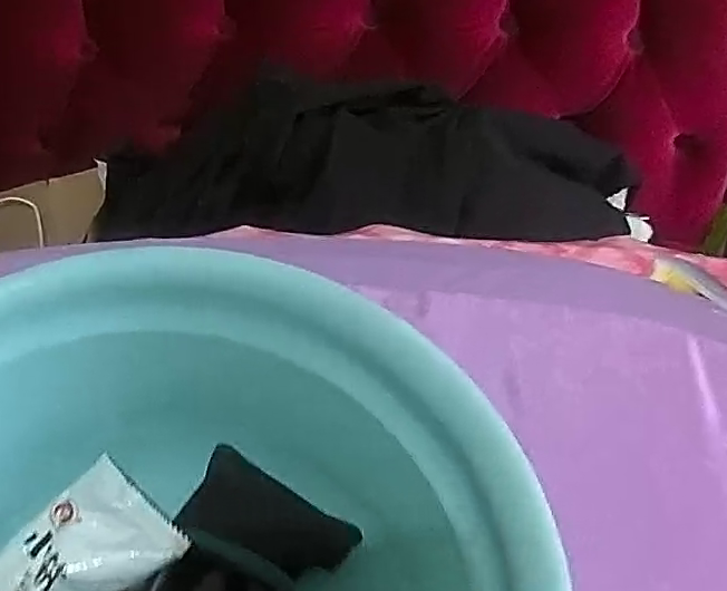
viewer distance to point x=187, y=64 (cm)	85.3
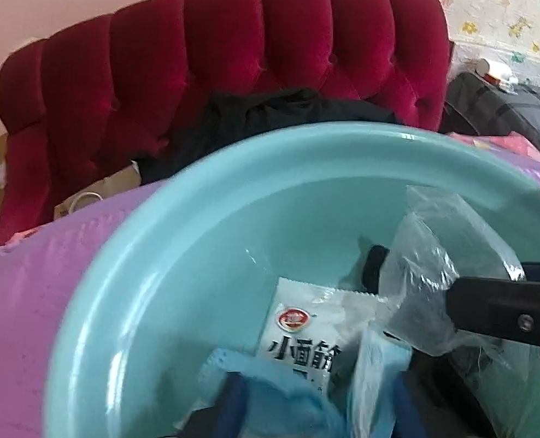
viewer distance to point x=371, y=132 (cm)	18.0
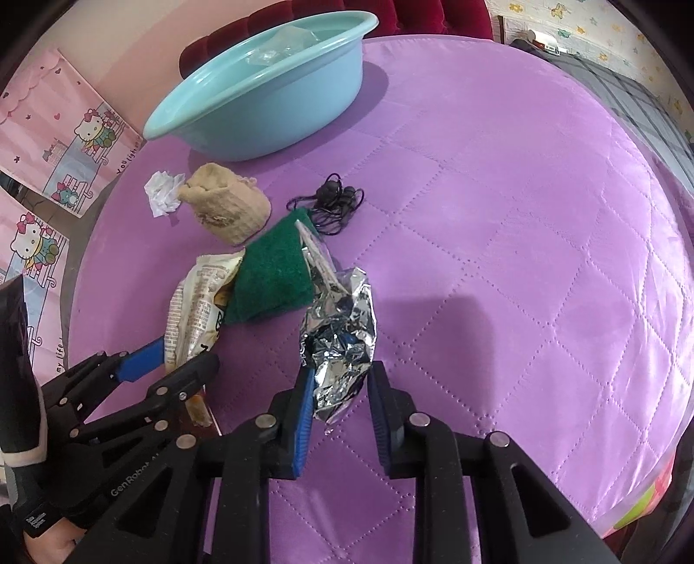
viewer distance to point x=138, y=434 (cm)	8.9
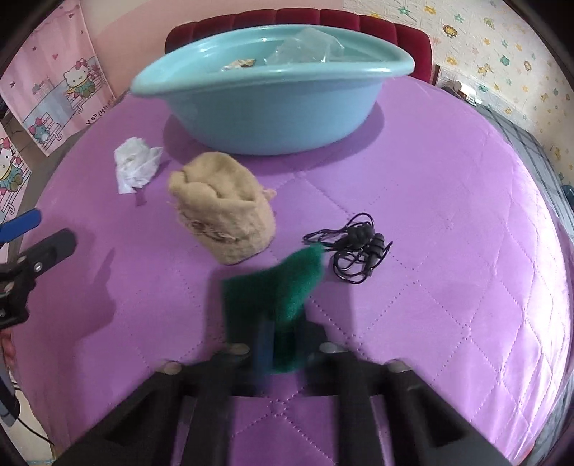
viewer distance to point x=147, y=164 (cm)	16.5
